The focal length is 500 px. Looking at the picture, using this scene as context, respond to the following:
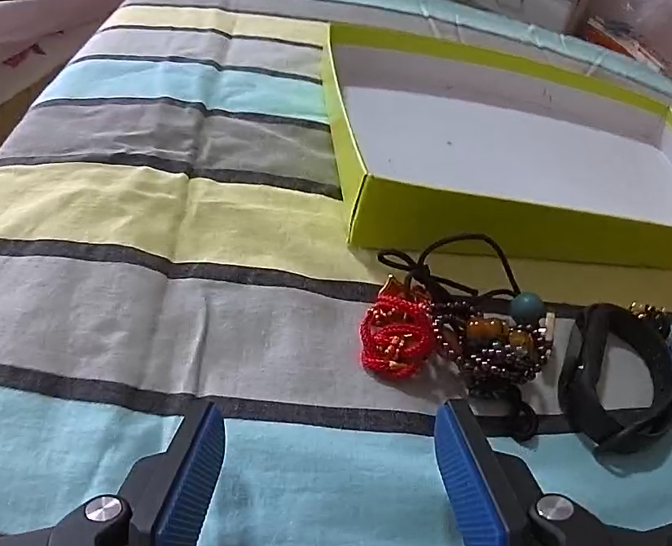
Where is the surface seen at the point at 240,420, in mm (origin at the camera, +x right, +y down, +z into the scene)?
(-28, 43, 140)

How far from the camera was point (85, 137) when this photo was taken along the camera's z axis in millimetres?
204

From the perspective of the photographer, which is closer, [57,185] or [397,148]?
[57,185]

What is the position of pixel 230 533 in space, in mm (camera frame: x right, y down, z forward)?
(-28, 68, 117)

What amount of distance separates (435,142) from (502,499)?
0.680 feet

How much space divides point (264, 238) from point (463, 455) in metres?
0.12

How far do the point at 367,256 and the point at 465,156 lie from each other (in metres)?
0.10

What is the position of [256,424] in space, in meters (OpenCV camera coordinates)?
(-0.023, 0.044, 0.141)

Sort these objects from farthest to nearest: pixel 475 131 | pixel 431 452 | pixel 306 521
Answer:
pixel 475 131, pixel 431 452, pixel 306 521

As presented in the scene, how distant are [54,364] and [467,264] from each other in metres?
0.16

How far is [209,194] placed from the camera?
7.72 inches

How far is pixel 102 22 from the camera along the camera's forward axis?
0.57 meters

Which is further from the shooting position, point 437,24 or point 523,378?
point 437,24

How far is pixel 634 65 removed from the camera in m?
0.46

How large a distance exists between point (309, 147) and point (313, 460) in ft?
0.48

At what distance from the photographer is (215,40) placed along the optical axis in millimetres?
292

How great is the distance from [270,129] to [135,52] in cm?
11.6

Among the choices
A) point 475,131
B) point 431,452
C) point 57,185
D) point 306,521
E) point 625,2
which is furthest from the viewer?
point 625,2

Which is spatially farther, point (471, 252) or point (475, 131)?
point (475, 131)

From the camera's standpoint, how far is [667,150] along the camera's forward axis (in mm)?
324

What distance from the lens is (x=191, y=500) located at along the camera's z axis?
90 millimetres

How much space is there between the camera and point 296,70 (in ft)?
0.93

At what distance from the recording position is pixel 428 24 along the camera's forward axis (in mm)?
383
